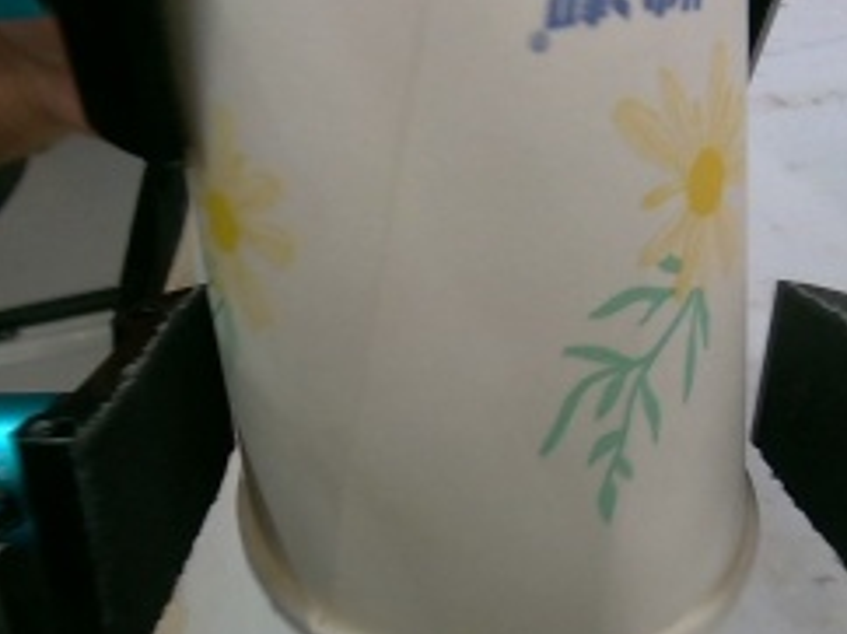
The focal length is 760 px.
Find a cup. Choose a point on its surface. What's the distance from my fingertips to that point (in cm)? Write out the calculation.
Where the fingertips would meet: at (492, 432), depth ≈ 11.2 cm
Cup: at (467, 110), depth ≈ 7.7 cm
Ahead = object depth - fingertip depth = 7.7 - 11.2 = -3.5 cm
Right of the fingertips ≈ -0.5 cm
Down from the fingertips ≈ -3.5 cm
Total distance = sqrt(ahead^2 + right^2 + down^2) = sqrt((-3.5)^2 + (-0.5)^2 + (-3.5)^2) = 5.0 cm
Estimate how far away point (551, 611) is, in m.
0.097
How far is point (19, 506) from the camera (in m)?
0.077
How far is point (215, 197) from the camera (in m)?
0.091
